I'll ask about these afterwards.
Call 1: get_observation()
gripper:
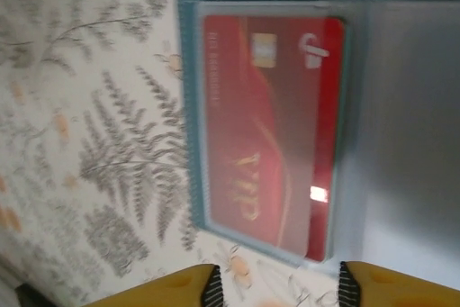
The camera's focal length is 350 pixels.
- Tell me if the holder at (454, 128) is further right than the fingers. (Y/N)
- Y.
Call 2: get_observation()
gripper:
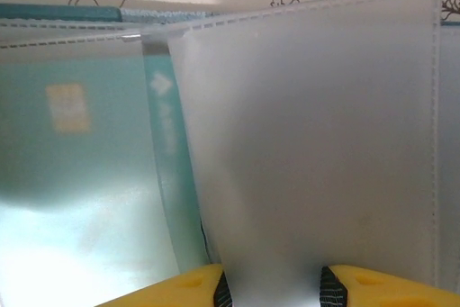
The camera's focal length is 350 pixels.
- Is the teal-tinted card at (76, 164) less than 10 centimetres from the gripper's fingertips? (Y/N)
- Y.
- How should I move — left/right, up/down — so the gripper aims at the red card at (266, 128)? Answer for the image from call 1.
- Left 0.4 centimetres, up 2.4 centimetres.
